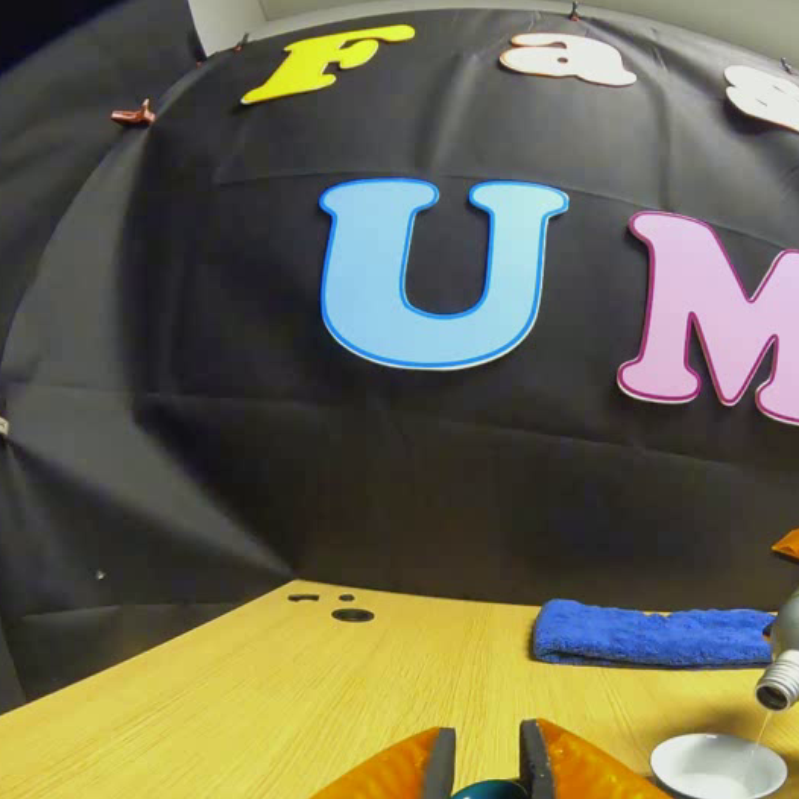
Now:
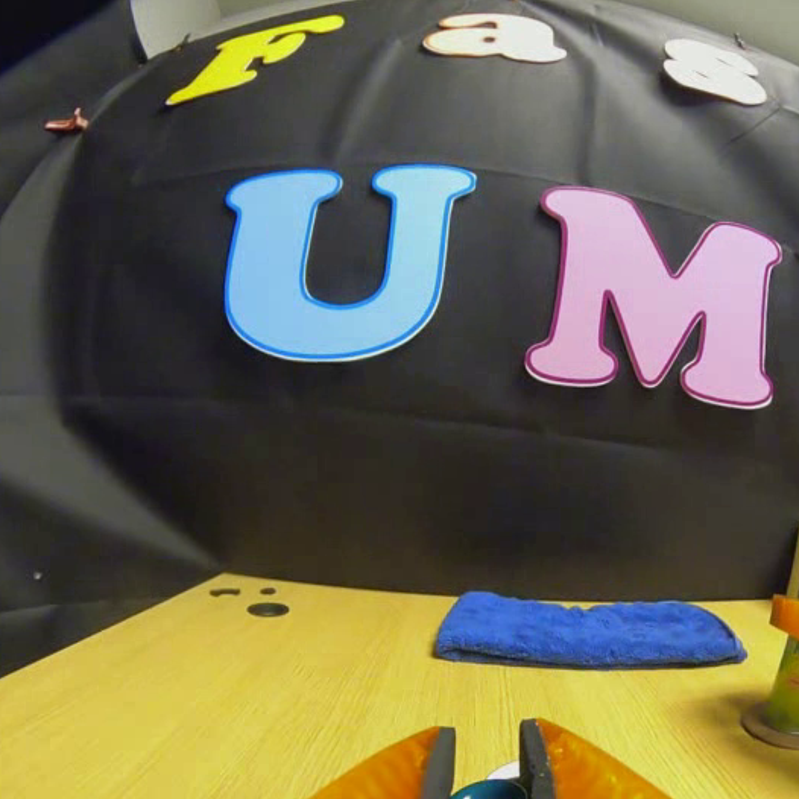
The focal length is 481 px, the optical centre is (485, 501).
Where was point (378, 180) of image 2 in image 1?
[475, 194]
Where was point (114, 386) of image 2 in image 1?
[194, 384]
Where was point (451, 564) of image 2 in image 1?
[535, 573]
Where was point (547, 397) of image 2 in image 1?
[634, 412]
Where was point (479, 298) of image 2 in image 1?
[573, 314]
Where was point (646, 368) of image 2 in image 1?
[725, 387]
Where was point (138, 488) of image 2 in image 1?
[215, 488]
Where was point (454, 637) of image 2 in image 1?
[554, 639]
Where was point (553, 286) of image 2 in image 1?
[643, 306]
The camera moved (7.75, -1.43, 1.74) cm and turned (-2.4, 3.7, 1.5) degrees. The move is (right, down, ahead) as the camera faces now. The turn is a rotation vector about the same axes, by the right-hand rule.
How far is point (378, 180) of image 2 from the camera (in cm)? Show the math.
Match in image 1: (475, 194)
Lens distortion: too large to triangulate
Depth by eye ≈ 49.3 cm
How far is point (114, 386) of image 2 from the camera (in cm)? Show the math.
Match in image 1: (194, 384)
Lens distortion: too large to triangulate
Depth by eye ≈ 51.9 cm
